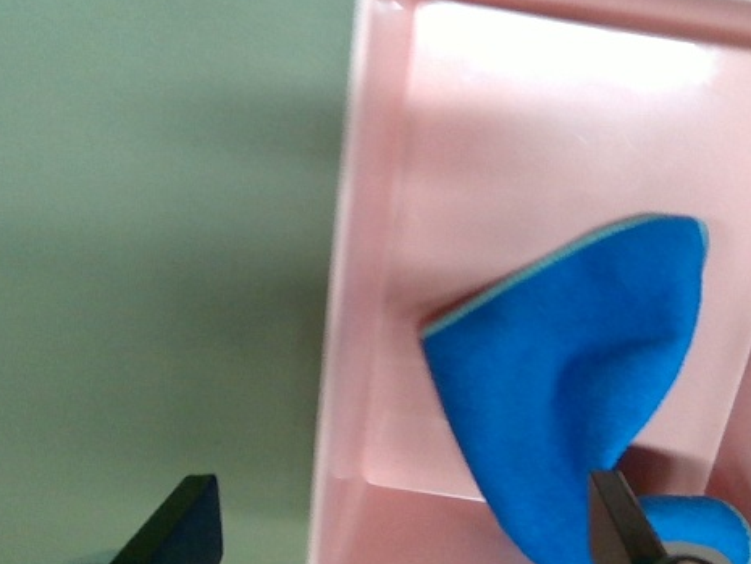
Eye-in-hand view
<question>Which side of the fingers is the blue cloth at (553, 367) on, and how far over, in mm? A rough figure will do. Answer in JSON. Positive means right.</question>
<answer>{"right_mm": 73}</answer>
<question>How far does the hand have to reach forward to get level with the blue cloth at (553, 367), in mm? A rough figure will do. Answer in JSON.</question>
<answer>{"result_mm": 190}</answer>
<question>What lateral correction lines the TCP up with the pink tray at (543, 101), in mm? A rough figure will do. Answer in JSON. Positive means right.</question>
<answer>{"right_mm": 63}</answer>
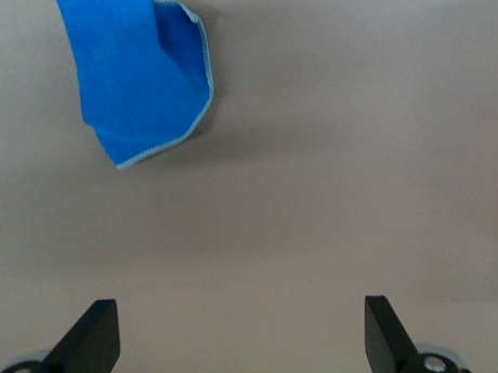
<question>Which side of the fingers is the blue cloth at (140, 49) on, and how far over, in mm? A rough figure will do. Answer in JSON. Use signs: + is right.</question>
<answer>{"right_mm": -102}</answer>
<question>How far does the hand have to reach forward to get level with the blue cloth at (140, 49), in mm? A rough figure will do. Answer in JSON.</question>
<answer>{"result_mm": 220}</answer>
